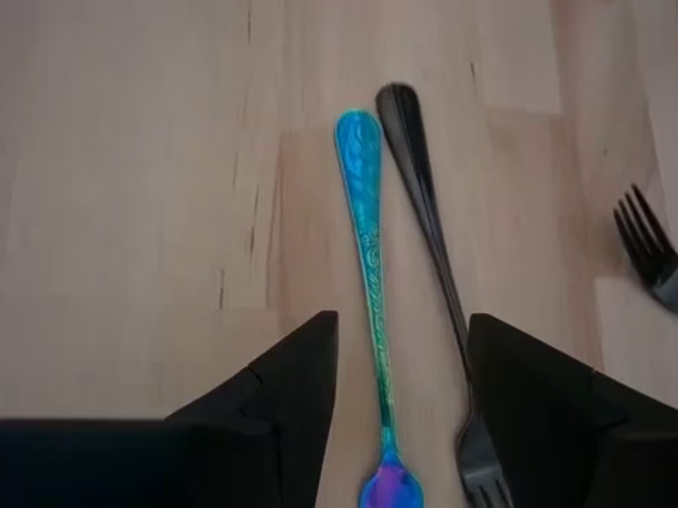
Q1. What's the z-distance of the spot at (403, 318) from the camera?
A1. Looks like 7.1 inches.

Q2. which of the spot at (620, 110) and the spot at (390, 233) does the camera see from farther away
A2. The spot at (620, 110), it's more distant.

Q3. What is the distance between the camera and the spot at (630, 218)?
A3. 7.6 inches from the camera.

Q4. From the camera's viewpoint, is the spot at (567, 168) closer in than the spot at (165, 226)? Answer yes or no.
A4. no

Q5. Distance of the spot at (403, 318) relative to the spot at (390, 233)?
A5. That's roughly 1.4 inches.

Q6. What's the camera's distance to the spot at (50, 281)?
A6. About 6.4 inches.

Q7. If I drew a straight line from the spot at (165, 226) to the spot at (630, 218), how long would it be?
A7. It's about 7.6 inches.

